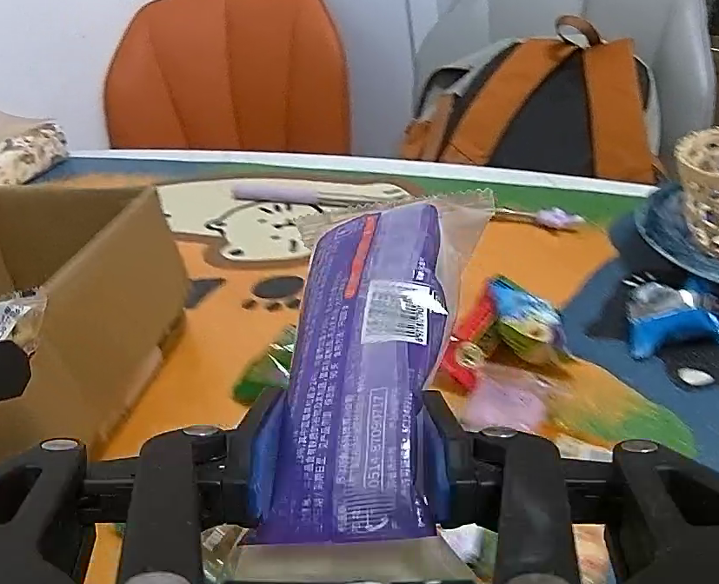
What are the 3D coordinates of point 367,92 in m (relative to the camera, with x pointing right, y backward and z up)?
(0.016, -1.237, 0.391)

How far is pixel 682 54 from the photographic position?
0.715 m

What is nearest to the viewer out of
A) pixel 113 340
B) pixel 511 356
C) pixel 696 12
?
pixel 113 340

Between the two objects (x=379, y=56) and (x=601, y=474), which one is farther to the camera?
(x=379, y=56)

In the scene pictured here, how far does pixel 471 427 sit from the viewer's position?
28.5 cm

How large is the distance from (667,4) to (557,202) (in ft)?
1.511

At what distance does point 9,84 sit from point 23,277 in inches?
27.97

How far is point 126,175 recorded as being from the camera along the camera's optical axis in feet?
2.317

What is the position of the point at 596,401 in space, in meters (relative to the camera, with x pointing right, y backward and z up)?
(0.122, -0.317, -0.057)

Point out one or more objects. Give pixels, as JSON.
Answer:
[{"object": "box", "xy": [55, 273]}]

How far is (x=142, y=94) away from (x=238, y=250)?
2.610 feet

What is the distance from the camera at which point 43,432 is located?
0.265 m

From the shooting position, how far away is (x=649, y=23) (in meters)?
0.759

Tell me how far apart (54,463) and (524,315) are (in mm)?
282

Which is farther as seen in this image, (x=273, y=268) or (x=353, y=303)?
(x=273, y=268)

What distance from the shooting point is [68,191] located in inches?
15.30

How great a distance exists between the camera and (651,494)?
0.077 meters

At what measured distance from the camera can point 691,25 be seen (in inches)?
27.97
